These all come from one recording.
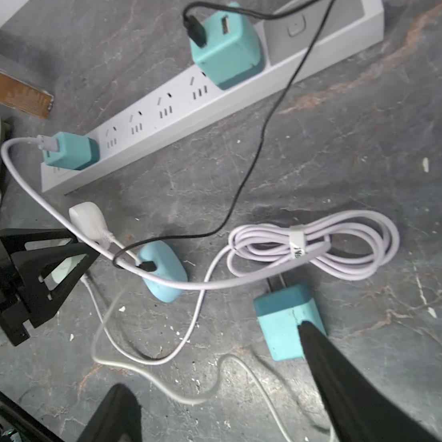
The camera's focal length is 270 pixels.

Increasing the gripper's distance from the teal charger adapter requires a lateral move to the right.
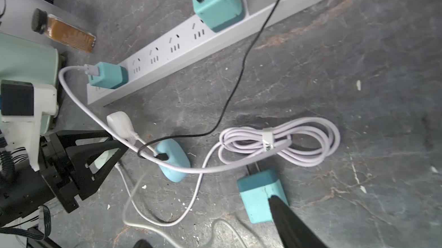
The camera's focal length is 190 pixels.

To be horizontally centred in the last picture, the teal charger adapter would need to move right.
